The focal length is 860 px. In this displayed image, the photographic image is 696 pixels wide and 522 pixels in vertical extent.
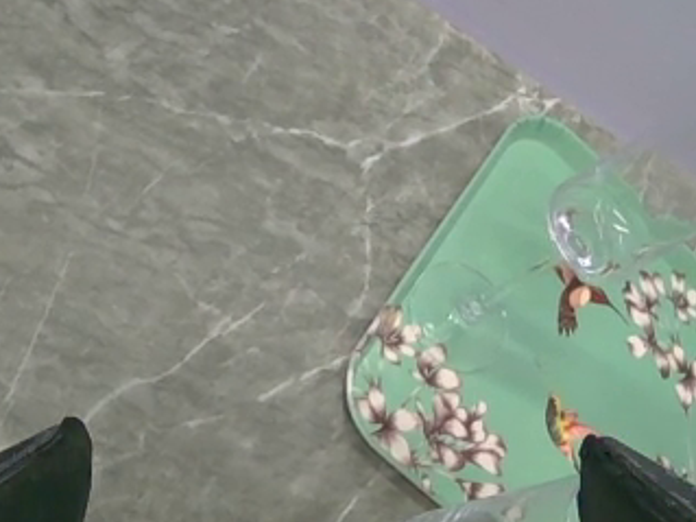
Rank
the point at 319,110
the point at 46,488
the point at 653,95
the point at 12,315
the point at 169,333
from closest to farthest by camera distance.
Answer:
1. the point at 46,488
2. the point at 12,315
3. the point at 169,333
4. the point at 319,110
5. the point at 653,95

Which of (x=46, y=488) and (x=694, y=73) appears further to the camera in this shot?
(x=694, y=73)

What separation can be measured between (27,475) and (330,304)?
0.397 metres

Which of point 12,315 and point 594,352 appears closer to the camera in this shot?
point 12,315

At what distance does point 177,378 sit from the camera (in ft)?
1.495

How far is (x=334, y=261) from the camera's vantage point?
53.0 cm

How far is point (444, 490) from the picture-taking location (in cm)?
49.8

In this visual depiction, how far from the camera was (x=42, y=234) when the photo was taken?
0.453 metres

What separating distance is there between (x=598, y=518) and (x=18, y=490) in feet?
0.290

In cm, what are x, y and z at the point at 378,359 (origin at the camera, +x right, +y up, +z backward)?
(1.9, -6.0, -51.3)

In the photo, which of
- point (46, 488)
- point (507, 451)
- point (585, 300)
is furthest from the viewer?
point (585, 300)

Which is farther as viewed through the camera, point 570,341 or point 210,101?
point 570,341

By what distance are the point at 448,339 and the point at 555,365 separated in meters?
0.085

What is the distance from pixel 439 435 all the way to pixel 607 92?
32.1 centimetres

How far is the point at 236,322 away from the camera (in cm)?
48.5

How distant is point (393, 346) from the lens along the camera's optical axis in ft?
1.711

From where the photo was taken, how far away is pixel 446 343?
0.539 m

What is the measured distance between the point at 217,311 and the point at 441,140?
0.219m

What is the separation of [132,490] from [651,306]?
40.8 centimetres

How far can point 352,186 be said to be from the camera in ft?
1.830

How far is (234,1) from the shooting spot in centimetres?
57.1

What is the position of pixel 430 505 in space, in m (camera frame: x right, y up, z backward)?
(0.049, -0.145, -0.495)

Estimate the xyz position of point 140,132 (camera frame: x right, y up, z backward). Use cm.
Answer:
(-11.9, 7.3, -50.3)
